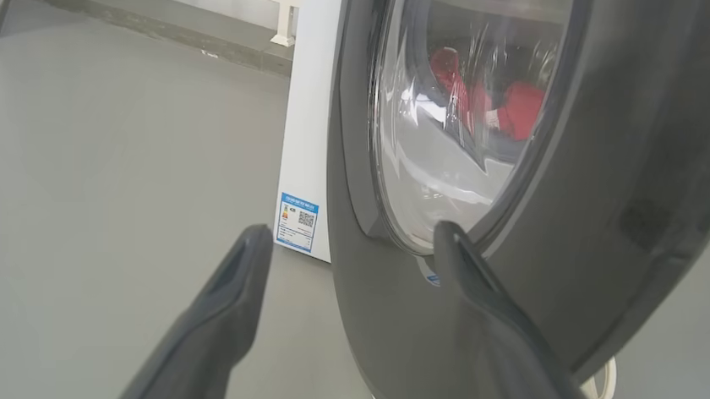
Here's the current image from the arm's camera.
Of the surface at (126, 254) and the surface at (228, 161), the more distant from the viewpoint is the surface at (228, 161).
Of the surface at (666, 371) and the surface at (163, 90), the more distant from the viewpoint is the surface at (163, 90).
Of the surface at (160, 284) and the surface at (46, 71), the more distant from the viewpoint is the surface at (46, 71).
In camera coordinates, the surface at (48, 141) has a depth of 0.88 m.
